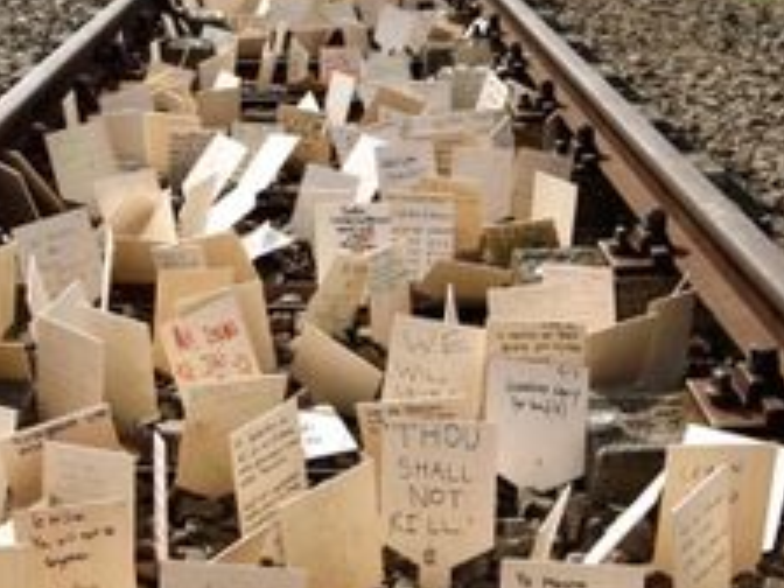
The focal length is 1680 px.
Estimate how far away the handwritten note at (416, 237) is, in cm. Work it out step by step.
Edges: (420, 193), (420, 281)
Real size across the line of sight ≈ 17.4 cm
Apparent size = 281 - 193 = 88 px
Distance from the camera = focal length · real size / apparent size = 1680 · 17.4 / 88 = 332.2 cm
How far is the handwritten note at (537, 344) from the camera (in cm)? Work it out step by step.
Edges: (487, 340), (586, 341)
Real size across the line of sight ≈ 15.9 cm
Apparent size = √((586 - 487)² + (341 - 340)²) = 99 px
Distance from the camera = focal length · real size / apparent size = 1680 · 15.9 / 99 = 269.8 cm
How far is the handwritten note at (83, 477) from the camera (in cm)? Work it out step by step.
Edges: (42, 472), (136, 472)
Real size across the line of sight ≈ 12.2 cm
Apparent size = 136 - 42 = 94 px
Distance from the camera = focal length · real size / apparent size = 1680 · 12.2 / 94 = 218.0 cm
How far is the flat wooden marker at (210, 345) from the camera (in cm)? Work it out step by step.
Edges: (197, 298), (221, 381)
Real size across the line of sight ≈ 14.1 cm
Apparent size = √((221 - 197)² + (381 - 298)²) = 86 px
Distance from the camera = focal length · real size / apparent size = 1680 · 14.1 / 86 = 275.4 cm
